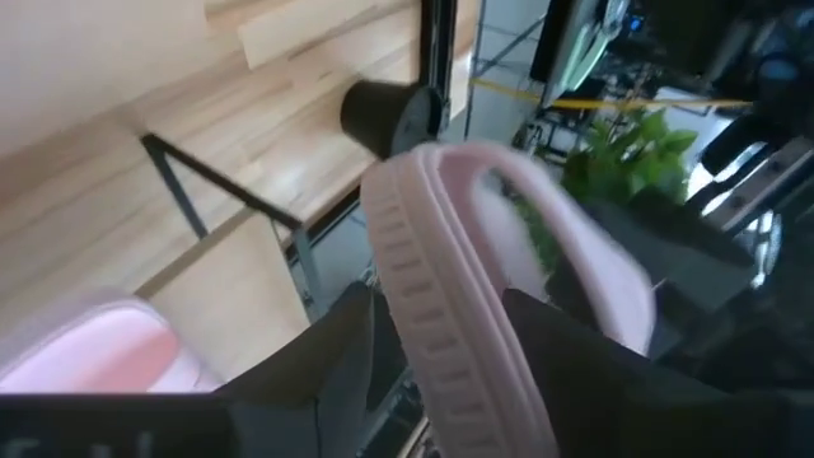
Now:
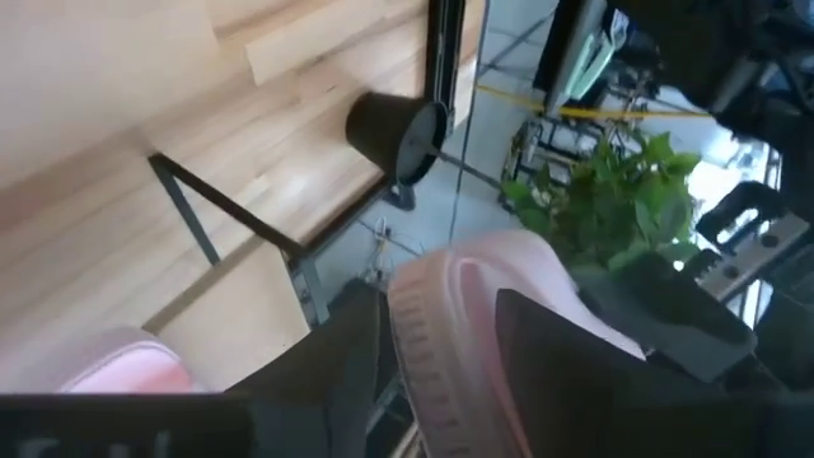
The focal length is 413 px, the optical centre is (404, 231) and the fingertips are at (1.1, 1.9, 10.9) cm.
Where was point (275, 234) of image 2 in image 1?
[266, 207]
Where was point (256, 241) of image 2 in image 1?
[247, 212]
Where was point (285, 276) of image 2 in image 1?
[279, 258]
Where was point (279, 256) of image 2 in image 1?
[271, 232]
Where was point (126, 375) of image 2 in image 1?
[110, 336]
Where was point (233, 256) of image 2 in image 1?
[223, 227]
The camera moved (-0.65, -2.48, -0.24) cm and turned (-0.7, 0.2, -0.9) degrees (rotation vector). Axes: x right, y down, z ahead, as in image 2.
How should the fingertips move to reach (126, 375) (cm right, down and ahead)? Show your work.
In image 1: (110, 336)
Lens distortion: small
Corrected for the turn = (110, 336) rotated by (0.7, -0.2, 0.9) degrees = (107, 326)
Parallax in y = 326 - 375 = -49 px
Pixels from centre = 326 - 231 = 95 px
Depth = (focal length * move down - pixels from centre * move ahead) / parallax = (413 * (-2.48) - 95 * (-0.24)) / (-49) = (-1024.24 - (-22.8)) / (-49) = -1001.44 / (-49) = 20.4 cm
Right of the camera ≈ -14.0 cm
Down from the camera ≈ 7.2 cm
Offset = (right, down, depth) - fingertips = (-14.0, 7.2, 20.4) - (1.1, 1.9, 10.9) = (-15.1, 5.3, 9.5) cm
Is that point where the fingertips would close? no
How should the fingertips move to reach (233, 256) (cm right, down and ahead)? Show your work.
In image 1: (223, 227)
Lens distortion: small
Corrected for the turn = (223, 227) rotated by (0.7, -0.2, 0.9) degrees = (221, 219)
Parallax in y = 219 - 256 = -37 px
Pixels from centre = 219 - 231 = -12 px
Depth = (focal length * move down - pixels from centre * move ahead) / parallax = (413 * (-2.48) - (-12) * (-0.24)) / (-37) = (-1024.24 - 2.88) / (-37) = -1027.12 / (-37) = 27.8 cm
Right of the camera = (x - centre x) * depth / focal length = (233 - 404) * 27.8 / 413 = -11.5 cm
Down from the camera = (y - centre y) * depth / focal length = (256 - 231) * 27.8 / 413 = 1.7 cm
Offset = (right, down, depth) - fingertips = (-11.5, 1.7, 27.8) - (1.1, 1.9, 10.9) = (-12.6, -0.2, 16.9) cm
Is that point where the fingertips would close? no
